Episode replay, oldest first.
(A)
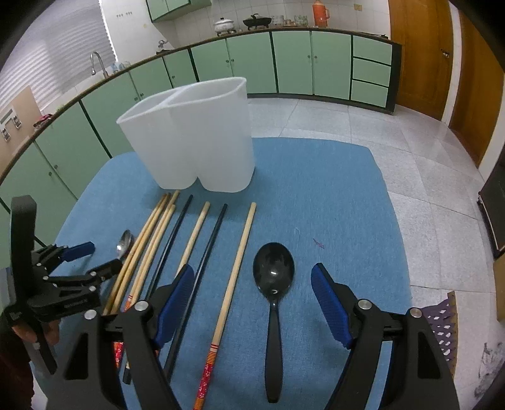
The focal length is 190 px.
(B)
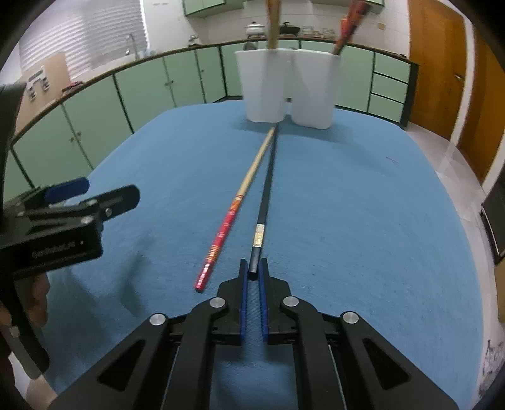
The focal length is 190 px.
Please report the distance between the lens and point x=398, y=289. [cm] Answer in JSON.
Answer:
{"value_cm": 10.1}
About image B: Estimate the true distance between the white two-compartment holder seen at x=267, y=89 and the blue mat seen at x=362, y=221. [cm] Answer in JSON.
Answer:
{"value_cm": 22.0}
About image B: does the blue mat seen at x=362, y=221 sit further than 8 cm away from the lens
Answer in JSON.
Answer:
{"value": true}
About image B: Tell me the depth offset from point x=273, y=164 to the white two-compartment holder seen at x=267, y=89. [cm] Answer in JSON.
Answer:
{"value_cm": 3.4}
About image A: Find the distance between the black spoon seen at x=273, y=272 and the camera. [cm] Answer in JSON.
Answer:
{"value_cm": 15.0}
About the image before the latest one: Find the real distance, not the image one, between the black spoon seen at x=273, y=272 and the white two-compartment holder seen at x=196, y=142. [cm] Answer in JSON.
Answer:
{"value_cm": 13.5}
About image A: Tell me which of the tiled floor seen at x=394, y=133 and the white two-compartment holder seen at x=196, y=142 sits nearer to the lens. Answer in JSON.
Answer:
{"value": "white two-compartment holder"}
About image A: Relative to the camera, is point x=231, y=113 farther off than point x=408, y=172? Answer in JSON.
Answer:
{"value": false}
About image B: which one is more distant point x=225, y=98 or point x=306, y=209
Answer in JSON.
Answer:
{"value": "point x=225, y=98"}
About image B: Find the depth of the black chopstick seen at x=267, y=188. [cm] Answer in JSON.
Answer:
{"value_cm": 17.6}
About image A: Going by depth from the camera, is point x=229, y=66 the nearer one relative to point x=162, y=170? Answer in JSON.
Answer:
{"value": false}
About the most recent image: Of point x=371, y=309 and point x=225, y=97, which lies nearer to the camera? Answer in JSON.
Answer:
{"value": "point x=371, y=309"}
